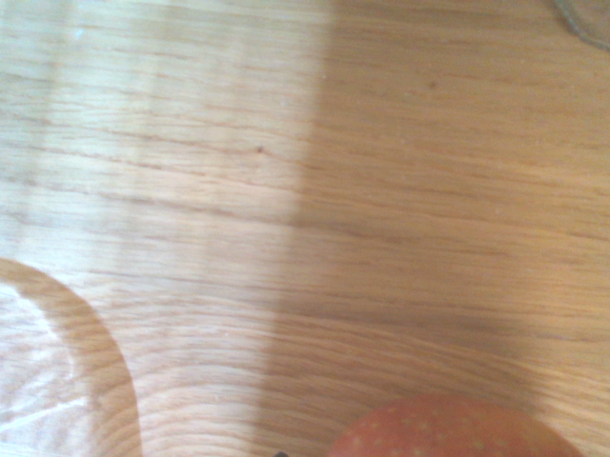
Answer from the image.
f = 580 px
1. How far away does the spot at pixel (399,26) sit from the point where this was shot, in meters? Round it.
~0.16 meters
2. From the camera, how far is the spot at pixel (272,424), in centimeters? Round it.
~16 centimeters
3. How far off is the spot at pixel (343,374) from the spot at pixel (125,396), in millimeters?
~61 millimeters
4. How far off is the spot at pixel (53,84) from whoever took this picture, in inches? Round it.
~6 inches
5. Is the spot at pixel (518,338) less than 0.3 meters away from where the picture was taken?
Yes
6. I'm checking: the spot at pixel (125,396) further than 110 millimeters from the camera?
Yes
